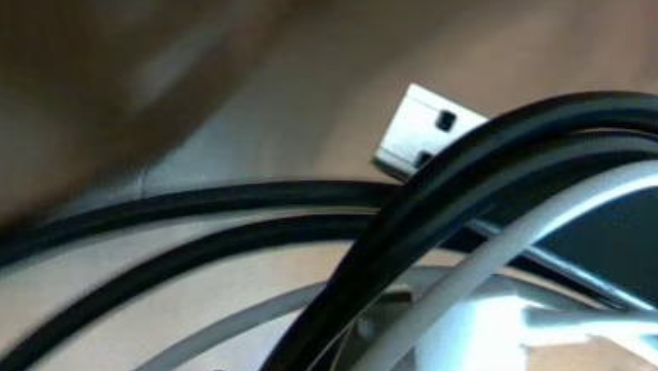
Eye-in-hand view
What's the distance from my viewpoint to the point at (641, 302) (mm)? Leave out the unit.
83

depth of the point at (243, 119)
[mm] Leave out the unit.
76

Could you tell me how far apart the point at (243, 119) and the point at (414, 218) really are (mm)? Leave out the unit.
27

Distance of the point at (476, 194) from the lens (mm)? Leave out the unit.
78

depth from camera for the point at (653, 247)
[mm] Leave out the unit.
83

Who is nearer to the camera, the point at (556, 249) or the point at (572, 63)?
point at (556, 249)

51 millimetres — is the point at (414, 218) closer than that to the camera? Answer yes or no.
no

